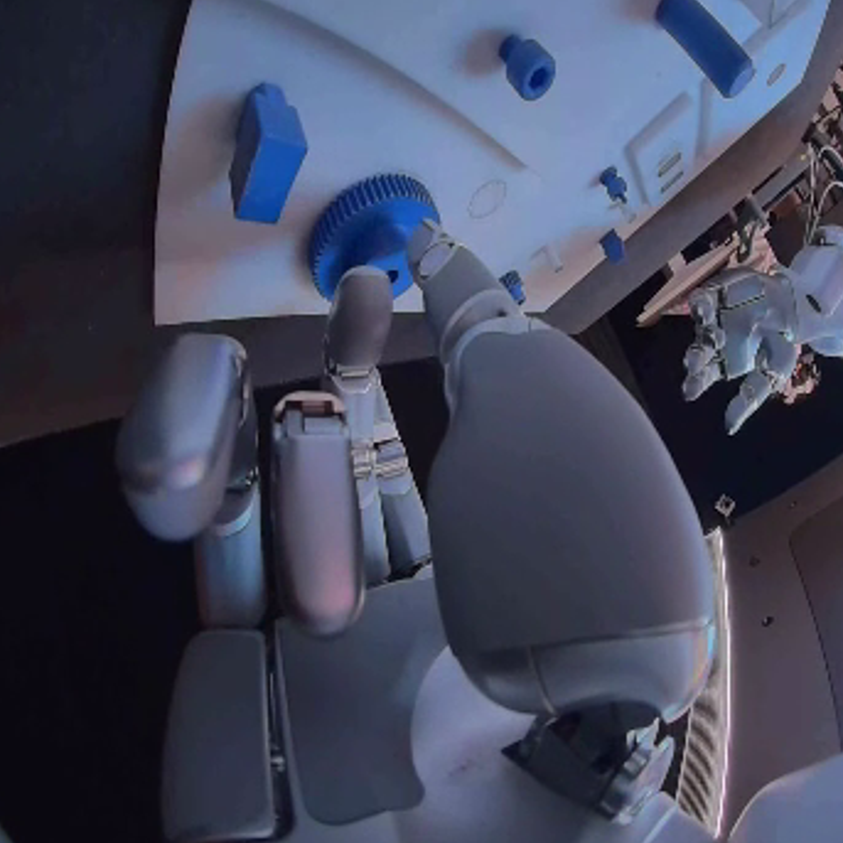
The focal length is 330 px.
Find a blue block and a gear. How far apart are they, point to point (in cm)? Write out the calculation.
Blue block: pixel (269, 151), depth ≈ 6.1 cm
Gear: pixel (367, 234), depth ≈ 12.0 cm
Difference across the image ≈ 1.1 cm
Depth difference = 12.0 - 6.1 = 5.9 cm
Straight-line distance = √(difference across the image² + depth difference²) = √(1.1² + 5.9²) = 6.0 cm
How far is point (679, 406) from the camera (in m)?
2.290
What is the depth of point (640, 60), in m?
0.098
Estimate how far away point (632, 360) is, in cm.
244.7
